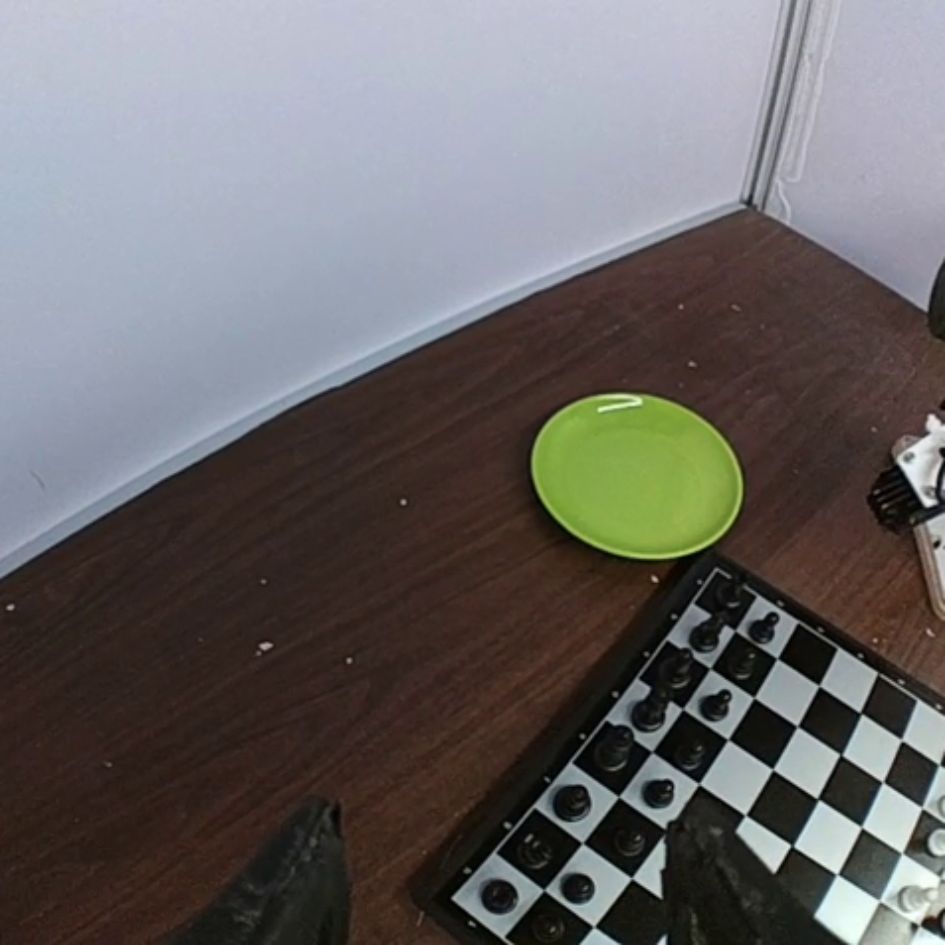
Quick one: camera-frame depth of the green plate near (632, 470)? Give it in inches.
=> 18.7
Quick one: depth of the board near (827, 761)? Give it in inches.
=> 12.9
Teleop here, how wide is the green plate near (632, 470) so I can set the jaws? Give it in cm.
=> 15.1
